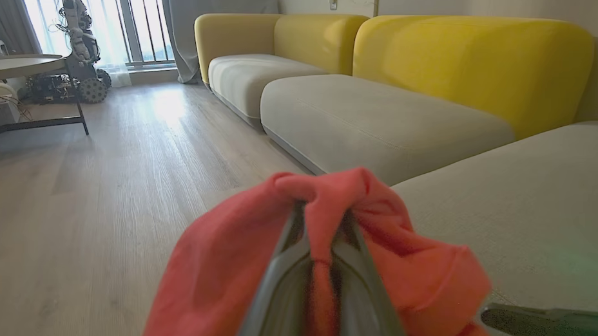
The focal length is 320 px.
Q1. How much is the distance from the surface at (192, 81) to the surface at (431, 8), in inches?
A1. 103.5 inches

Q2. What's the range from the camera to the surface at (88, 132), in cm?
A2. 208.1 centimeters

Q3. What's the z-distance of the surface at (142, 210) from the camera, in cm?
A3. 127.1 centimeters

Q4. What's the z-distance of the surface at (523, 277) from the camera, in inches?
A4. 15.8 inches

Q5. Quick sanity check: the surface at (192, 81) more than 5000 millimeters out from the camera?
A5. No

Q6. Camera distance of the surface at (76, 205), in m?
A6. 1.323 meters

